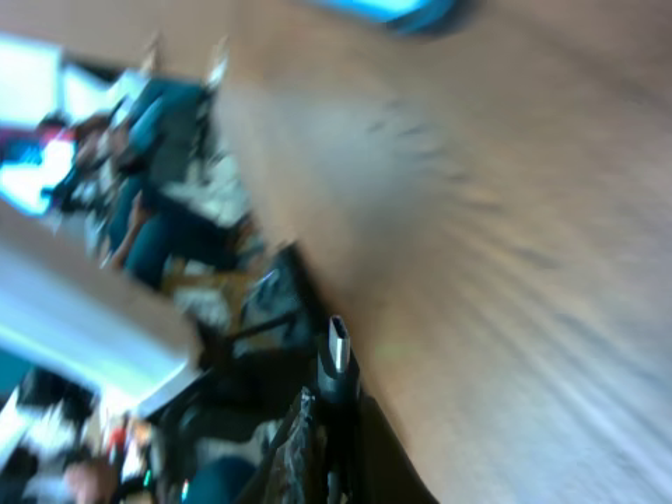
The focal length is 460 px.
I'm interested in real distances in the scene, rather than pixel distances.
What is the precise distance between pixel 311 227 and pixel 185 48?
1.456 feet

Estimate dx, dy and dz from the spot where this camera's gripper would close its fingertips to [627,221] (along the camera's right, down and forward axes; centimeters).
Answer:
(13.2, -4.8, 10.9)

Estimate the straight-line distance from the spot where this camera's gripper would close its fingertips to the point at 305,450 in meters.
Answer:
0.029

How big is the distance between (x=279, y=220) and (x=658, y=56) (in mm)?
402

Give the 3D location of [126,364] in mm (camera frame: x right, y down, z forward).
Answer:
(-122, 66, 268)

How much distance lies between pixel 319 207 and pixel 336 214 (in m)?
0.033

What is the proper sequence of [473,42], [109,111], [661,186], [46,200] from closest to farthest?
[661,186] → [473,42] → [46,200] → [109,111]

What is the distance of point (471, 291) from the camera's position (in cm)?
28.3

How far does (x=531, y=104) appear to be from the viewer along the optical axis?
24.6 centimetres

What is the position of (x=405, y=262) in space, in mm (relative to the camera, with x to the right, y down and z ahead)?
(52, 8, 339)

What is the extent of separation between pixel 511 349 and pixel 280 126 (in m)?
0.375

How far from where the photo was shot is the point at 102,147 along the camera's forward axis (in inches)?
110.28

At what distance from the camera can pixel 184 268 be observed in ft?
6.915

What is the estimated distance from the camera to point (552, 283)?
0.774 ft

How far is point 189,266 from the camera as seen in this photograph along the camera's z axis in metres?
2.134

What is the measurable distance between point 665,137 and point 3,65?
148.54 inches

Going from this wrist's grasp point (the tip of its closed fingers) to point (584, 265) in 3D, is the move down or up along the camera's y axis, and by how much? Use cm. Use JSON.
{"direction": "up", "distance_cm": 2.8}

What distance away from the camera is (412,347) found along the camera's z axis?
1.088 feet

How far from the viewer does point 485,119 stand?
0.895ft

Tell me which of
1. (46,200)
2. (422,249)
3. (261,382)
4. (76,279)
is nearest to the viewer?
(76,279)

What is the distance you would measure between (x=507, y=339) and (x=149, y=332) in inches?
8.23

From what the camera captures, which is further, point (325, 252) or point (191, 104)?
point (191, 104)

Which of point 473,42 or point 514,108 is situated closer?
point 514,108

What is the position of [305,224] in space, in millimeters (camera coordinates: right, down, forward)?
(-31, -29, 477)

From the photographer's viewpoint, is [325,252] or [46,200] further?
[46,200]

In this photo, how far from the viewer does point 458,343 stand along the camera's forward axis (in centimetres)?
29.3

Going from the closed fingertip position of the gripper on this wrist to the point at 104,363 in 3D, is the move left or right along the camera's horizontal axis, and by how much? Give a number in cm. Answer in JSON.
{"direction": "left", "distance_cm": 13.4}
